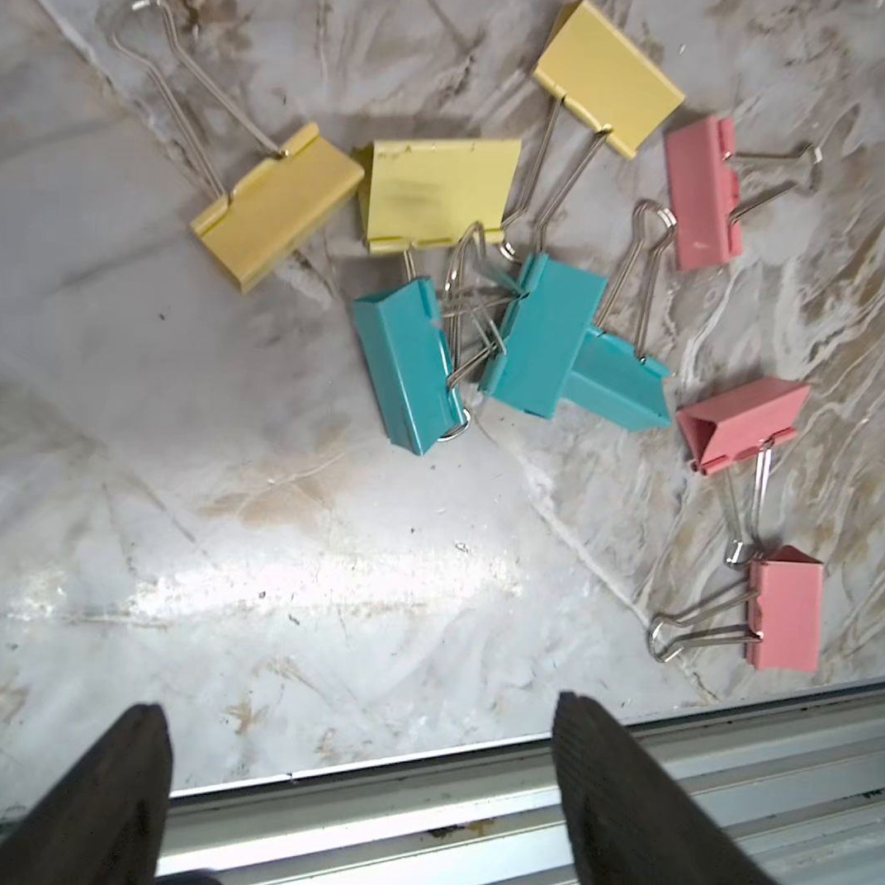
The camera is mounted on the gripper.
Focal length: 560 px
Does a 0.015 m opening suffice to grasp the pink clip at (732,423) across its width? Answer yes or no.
No
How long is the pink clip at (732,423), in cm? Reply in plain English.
Along its longest axis, the pink clip at (732,423) measures 5.4 cm.
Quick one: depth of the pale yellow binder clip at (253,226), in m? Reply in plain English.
The pale yellow binder clip at (253,226) sits 0.172 m from the camera.
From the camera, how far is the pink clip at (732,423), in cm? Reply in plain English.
Relative to the camera, the pink clip at (732,423) sits at a depth of 22.7 cm.
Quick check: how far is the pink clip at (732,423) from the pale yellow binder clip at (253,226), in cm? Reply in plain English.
The vector from the pink clip at (732,423) to the pale yellow binder clip at (253,226) has a length of 20.2 cm.
